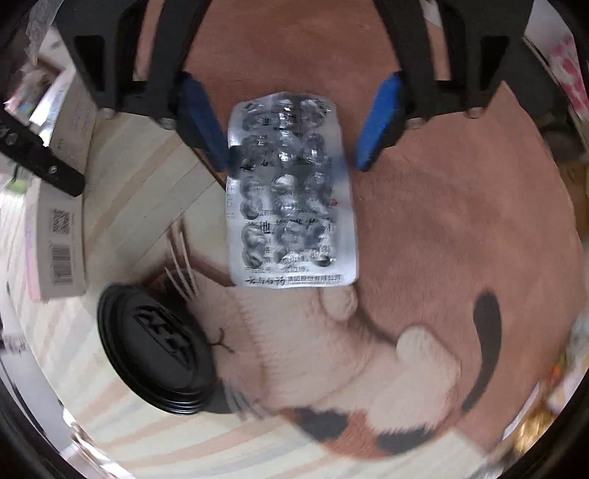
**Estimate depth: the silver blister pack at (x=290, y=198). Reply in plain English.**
It's 10.6 centimeters away.

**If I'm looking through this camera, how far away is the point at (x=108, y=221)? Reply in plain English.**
Roughly 11.5 centimeters.

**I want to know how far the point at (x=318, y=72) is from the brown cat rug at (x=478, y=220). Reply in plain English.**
Best guess: 14.1 centimeters.

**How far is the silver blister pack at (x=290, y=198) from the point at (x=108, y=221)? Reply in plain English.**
It comes to 12.4 centimeters.

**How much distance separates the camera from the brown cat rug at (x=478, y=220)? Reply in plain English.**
Somewhere near 11.0 centimeters.

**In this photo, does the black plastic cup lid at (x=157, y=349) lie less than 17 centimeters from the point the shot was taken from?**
Yep

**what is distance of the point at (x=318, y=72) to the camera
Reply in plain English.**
Around 12.1 centimeters.

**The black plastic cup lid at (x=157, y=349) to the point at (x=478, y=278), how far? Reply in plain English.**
21.0 centimeters or so.

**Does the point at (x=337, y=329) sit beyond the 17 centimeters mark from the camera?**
Nope

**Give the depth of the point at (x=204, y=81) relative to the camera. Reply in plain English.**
Roughly 12.2 centimeters from the viewpoint.

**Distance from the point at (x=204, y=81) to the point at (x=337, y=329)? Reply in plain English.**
Roughly 17.4 centimeters.

